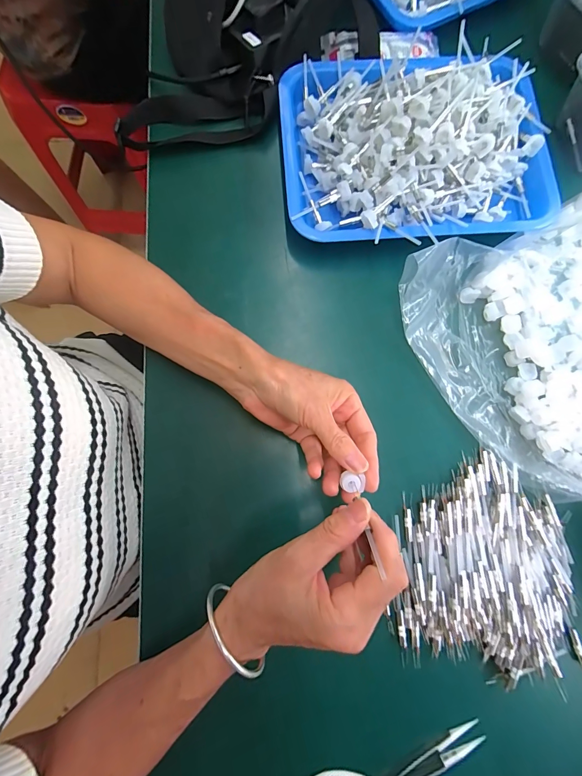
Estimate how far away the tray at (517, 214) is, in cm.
35.8
